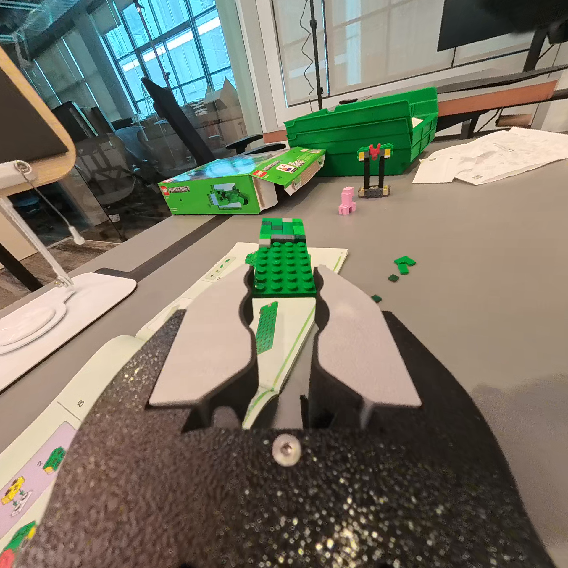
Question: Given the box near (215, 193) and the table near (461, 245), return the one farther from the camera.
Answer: box

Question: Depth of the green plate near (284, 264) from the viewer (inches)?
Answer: 5.5

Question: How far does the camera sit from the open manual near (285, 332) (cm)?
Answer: 21.9

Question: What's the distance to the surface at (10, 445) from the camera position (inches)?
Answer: 7.1

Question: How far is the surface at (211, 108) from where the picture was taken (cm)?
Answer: 367.6

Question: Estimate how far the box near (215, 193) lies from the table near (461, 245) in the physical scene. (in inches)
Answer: 17.0

